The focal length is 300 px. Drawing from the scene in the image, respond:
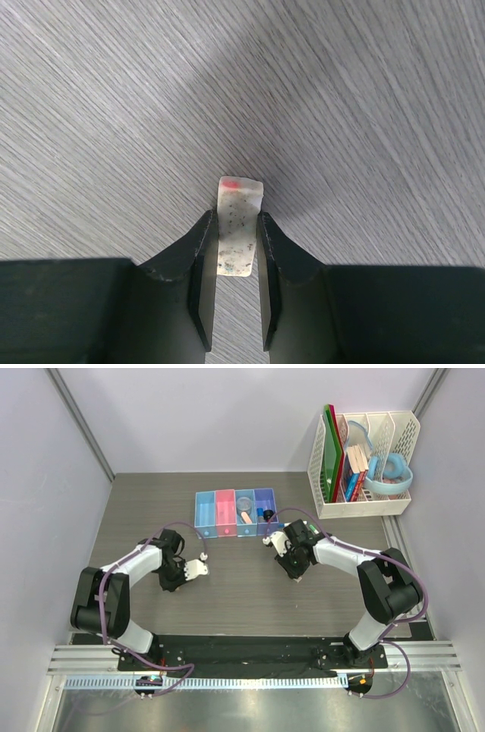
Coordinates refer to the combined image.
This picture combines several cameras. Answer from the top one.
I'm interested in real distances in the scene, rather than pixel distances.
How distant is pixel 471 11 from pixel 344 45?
4.7 centimetres

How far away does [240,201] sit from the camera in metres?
0.137

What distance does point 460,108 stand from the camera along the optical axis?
0.417ft

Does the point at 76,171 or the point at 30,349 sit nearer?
the point at 30,349

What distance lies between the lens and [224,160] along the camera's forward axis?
13.7 cm

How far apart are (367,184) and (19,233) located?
18.3cm

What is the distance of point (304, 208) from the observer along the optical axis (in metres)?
0.151

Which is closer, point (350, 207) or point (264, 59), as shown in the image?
point (264, 59)

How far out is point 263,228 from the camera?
0.119 metres

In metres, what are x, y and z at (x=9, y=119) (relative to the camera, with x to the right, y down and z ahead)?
(-0.101, -0.027, 0.126)

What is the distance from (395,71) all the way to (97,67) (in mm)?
119

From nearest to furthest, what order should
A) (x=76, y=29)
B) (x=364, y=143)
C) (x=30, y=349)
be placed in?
(x=30, y=349), (x=76, y=29), (x=364, y=143)

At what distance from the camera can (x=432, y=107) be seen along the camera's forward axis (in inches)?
4.99

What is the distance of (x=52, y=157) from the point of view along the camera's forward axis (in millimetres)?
135

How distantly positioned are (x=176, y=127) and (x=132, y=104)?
20mm

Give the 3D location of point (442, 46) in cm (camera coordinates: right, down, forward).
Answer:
(7.7, -5.3, 11.5)

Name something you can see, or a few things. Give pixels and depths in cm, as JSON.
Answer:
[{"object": "speckled white eraser", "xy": [239, 199], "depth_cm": 13.6}]

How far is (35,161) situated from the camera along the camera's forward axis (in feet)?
0.446
